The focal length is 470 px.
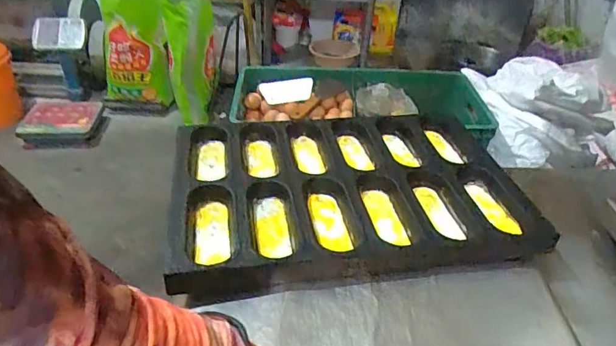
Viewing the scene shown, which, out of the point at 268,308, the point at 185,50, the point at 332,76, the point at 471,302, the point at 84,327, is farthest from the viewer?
the point at 185,50

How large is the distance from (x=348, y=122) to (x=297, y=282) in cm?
46.9

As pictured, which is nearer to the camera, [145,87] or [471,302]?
[471,302]

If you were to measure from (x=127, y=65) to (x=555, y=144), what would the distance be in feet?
6.130

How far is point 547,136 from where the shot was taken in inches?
47.43

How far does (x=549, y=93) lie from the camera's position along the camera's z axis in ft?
3.867

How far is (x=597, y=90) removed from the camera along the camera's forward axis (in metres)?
1.189

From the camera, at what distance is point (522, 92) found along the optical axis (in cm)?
127.8

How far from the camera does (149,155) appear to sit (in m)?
1.807

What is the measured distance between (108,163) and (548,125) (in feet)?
5.248

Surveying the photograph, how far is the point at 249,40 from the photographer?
8.009 feet

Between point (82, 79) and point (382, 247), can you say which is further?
point (82, 79)

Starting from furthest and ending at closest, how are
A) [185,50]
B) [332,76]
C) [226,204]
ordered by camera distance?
[185,50], [332,76], [226,204]

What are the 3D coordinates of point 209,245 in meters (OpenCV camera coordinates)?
(-0.149, 0.110, 0.710)

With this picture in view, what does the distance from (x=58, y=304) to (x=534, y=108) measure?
122.0 cm

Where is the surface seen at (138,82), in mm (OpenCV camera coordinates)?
(-828, -439, 2277)

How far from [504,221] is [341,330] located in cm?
35.1

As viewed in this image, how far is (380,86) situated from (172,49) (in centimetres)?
131.9

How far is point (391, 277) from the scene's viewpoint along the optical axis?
2.299 ft

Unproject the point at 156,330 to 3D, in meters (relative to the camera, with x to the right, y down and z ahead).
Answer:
(-0.087, 0.090, 0.267)

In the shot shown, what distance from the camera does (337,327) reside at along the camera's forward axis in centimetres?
63.3

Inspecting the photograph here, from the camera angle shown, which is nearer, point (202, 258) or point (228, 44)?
point (202, 258)

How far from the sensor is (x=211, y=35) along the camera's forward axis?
2.292 metres
